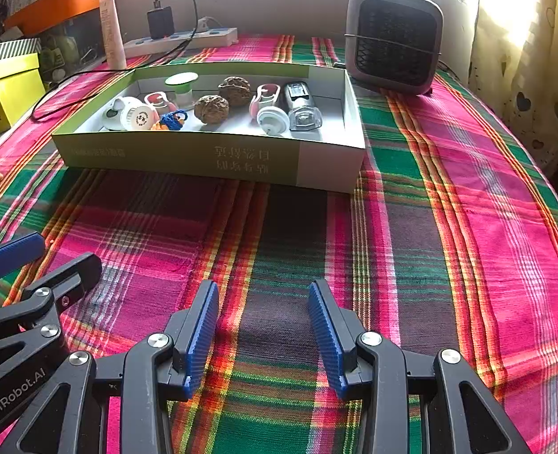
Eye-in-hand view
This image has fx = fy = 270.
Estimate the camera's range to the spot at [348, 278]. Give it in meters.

~0.136 meters.

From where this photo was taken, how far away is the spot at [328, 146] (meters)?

~0.147 meters.

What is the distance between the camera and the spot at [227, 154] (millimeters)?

~161 millimeters.

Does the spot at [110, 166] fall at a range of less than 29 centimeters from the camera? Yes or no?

Yes.

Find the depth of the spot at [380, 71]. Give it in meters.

~0.276 meters.

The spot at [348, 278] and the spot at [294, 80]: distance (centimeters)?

~21.0 centimeters.

